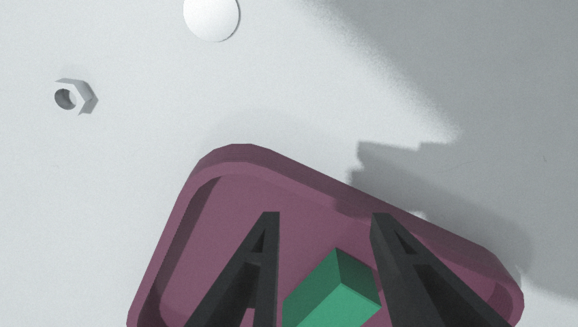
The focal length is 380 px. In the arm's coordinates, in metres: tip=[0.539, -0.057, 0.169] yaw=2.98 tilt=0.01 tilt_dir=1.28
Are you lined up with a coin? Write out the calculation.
Coin: at (211, 18)
Spot straight below the gripper: (309, 113)
Gap right in the image ≈ -0.047 m
Gap up in the image ≈ 0.045 m
Image right, in the arm's axes = (cos(yaw), sin(yaw)) = (cos(2.98), sin(2.98)) = (-0.987, 0.161)
Image up, in the arm's axes = (-sin(yaw), cos(yaw)) = (-0.161, -0.987)
Move = gap right · image right + gap up · image up = -0.047 · (-0.987, 0.161) + 0.045 · (-0.161, -0.987) = (0.039, -0.052) m
Goal = tip + move = (0.539, -0.057) + (0.039, -0.052) = (0.578, -0.109) m
Distance to move = √(0.039² + (-0.052)²) = 0.065 m
Lined up (within 0.02 m)? 0.065 ≥ 0.02, so no
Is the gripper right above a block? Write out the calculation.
Block: at (333, 295)
Spot straight below the gripper: (309, 113)
Gap right in the image ≈ 0.014 m
Gap up in the image ≈ -0.089 m
Image right, in the arm's axes = (cos(yaw), sin(yaw)) = (cos(2.98), sin(2.98)) = (-0.987, 0.161)
Image up, in the arm's axes = (-sin(yaw), cos(yaw)) = (-0.161, -0.987)
Move = gap right · image right + gap up · image up = 0.014 · (-0.987, 0.161) + (-0.089) · (-0.161, -0.987) = (0.001, 0.090) m
Goal = tip + move = (0.539, -0.057) + (0.001, 0.090) = (0.540, 0.033) m
Distance to move = √(0.001² + 0.090²) = 0.090 m
Lined up (within 0.02 m)? 0.090 ≥ 0.02, so no
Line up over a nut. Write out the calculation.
Nut: at (63, 102)
Spot straight below the gripper: (309, 113)
Gap right in the image ≈ -0.122 m
Gap up in the image ≈ 0.005 m
Image right, in the arm's axes = (cos(yaw), sin(yaw)) = (cos(2.98), sin(2.98)) = (-0.987, 0.161)
Image up, in the arm's axes = (-sin(yaw), cos(yaw)) = (-0.161, -0.987)
Move = gap right · image right + gap up · image up = -0.122 · (-0.987, 0.161) + 0.005 · (-0.161, -0.987) = (0.120, -0.025) m
Goal = tip + move = (0.539, -0.057) + (0.120, -0.025) = (0.659, -0.082) m
Distance to move = √(0.120² + (-0.025)²) = 0.123 m
Lined up to begin with (within 0.02 m)? 0.123 ≥ 0.02, so no
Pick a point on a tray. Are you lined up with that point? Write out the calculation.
Tray: at (300, 240)
Spot straight below the gripper: (309, 113)
Gap right in the image ≈ -0.003 m
Gap up in the image ≈ -0.076 m
Image right, in the arm's axes = (cos(yaw), sin(yaw)) = (cos(2.98), sin(2.98)) = (-0.987, 0.161)
Image up, in the arm's axes = (-sin(yaw), cos(yaw)) = (-0.161, -0.987)
Move = gap right · image right + gap up · image up = -0.003 · (-0.987, 0.161) + (-0.076) · (-0.161, -0.987) = (0.015, 0.075) m
Goal = tip + move = (0.539, -0.057) + (0.015, 0.075) = (0.554, 0.018) m
Distance to move = √(0.015² + 0.075²) = 0.076 m
Lined up (within 0.02 m)? 0.076 ≥ 0.02, so no
